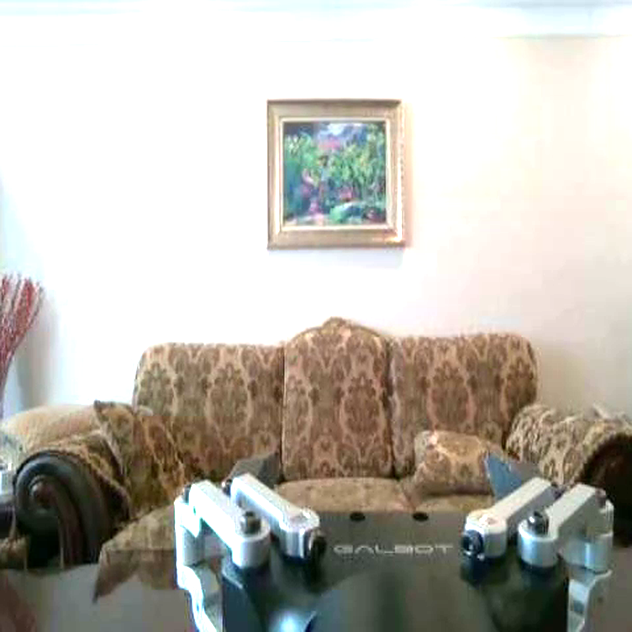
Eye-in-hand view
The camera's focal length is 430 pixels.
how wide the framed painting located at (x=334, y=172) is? The framed painting located at (x=334, y=172) has a width of 0.80 metres.
